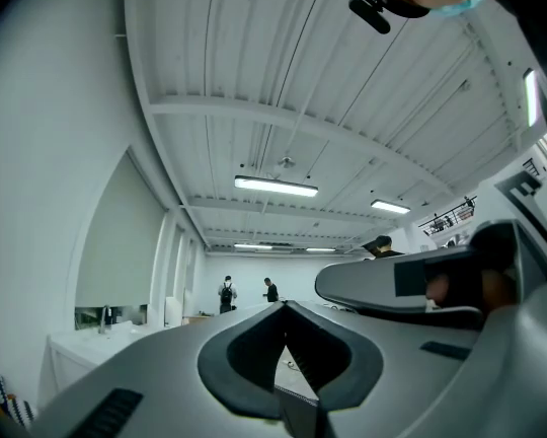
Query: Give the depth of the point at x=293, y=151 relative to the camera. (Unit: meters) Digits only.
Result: 1.98
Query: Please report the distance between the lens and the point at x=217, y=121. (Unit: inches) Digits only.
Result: 61
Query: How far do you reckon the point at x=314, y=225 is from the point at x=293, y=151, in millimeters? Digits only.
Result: 2593
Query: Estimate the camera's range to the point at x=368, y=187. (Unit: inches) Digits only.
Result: 103
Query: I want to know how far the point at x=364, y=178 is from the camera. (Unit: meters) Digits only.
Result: 2.42
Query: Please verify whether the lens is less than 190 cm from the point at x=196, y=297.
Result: No.
